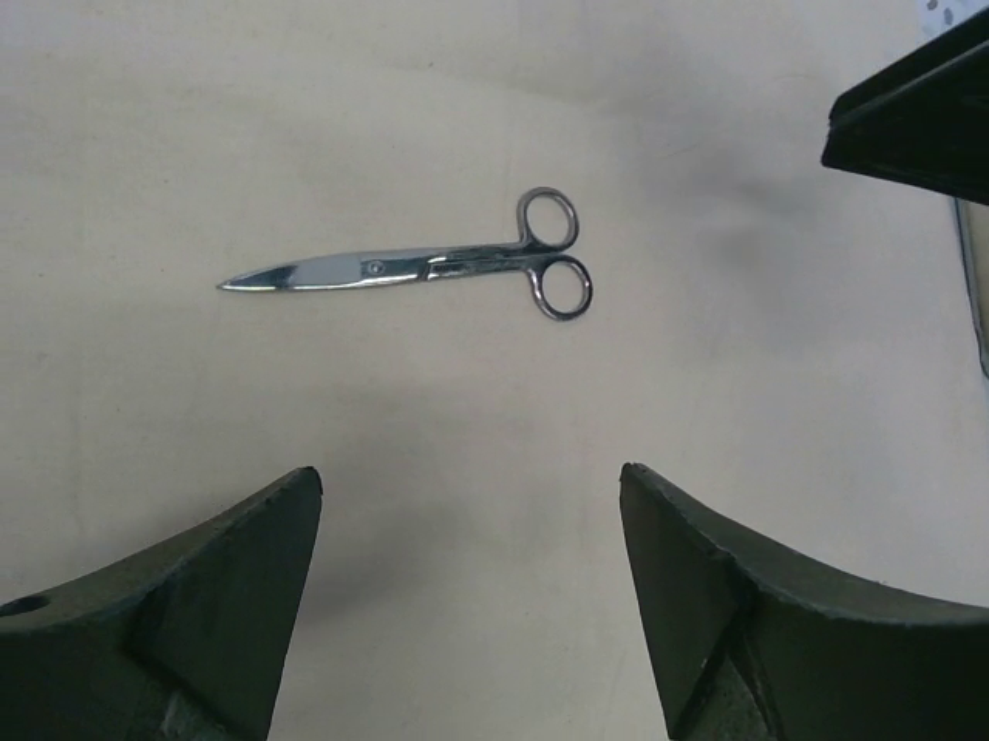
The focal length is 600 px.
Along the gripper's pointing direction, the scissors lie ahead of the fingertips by 10.8 centimeters.
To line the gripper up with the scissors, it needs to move 1.9 centimeters to the right.
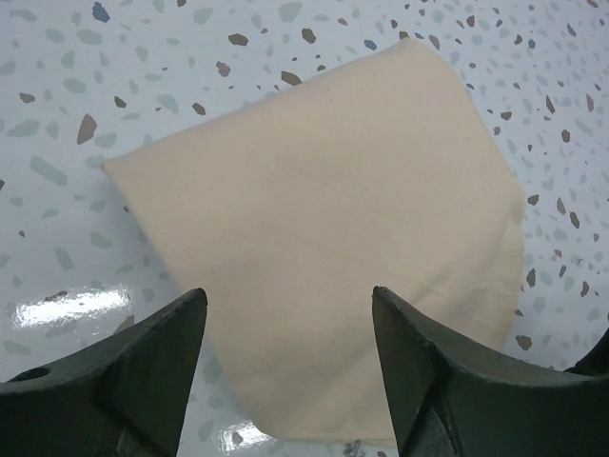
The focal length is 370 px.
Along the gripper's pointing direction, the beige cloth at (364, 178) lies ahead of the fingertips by 13.8 centimeters.
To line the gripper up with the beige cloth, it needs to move 5.1 centimeters to the right.
